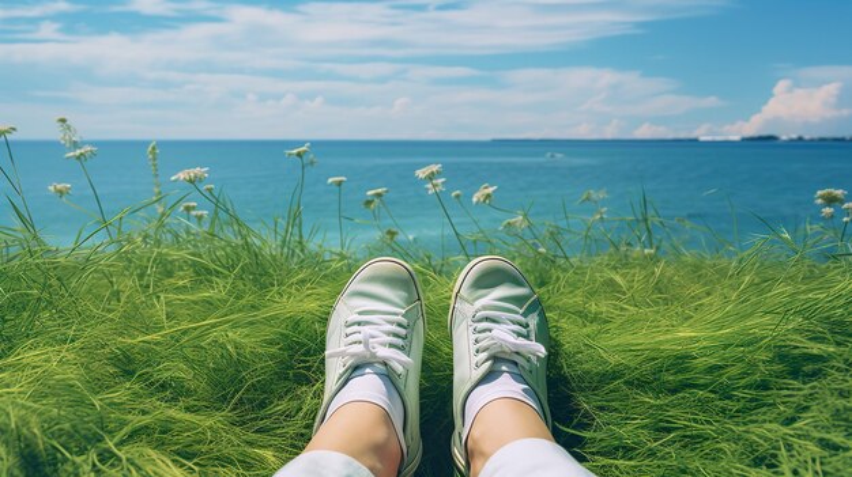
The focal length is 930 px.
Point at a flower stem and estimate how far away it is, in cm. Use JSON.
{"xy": [97, 199], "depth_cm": 185.7}
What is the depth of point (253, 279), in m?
1.81
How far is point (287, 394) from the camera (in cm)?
157.0
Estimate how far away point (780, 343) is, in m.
1.48
